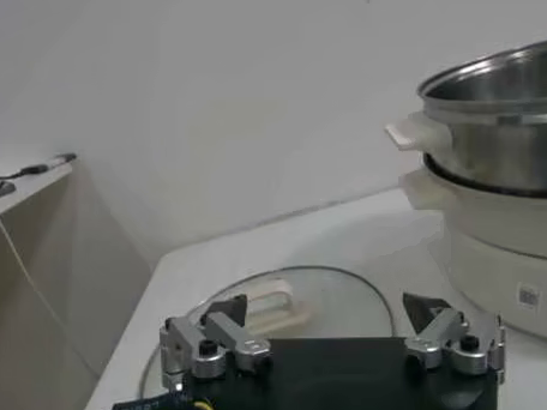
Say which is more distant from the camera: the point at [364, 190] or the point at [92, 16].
the point at [364, 190]
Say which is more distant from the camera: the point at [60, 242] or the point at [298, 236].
the point at [60, 242]
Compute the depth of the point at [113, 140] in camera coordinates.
approx. 70.2 cm
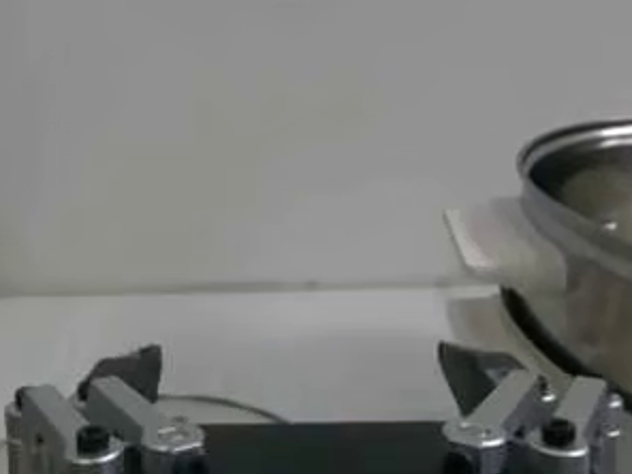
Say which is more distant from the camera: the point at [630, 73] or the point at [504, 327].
the point at [630, 73]
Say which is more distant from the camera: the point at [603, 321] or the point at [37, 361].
the point at [37, 361]
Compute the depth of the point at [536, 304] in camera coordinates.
approx. 34.2 cm
